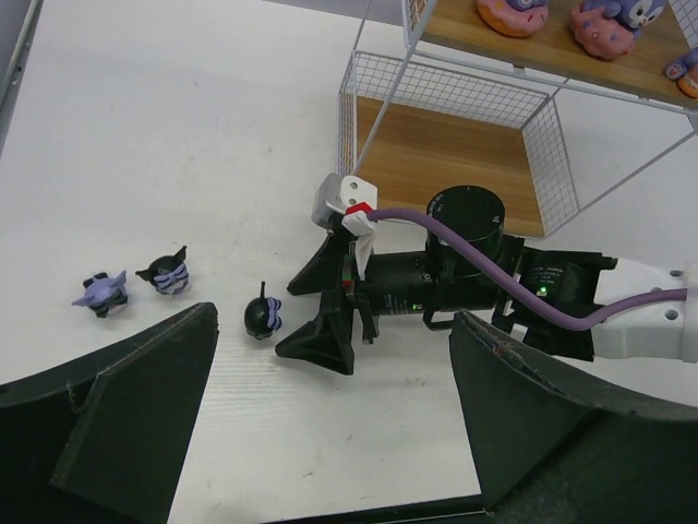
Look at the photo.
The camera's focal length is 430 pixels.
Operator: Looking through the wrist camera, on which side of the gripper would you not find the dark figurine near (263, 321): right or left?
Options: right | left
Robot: right
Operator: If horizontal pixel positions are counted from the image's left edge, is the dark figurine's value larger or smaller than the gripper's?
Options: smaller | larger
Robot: smaller
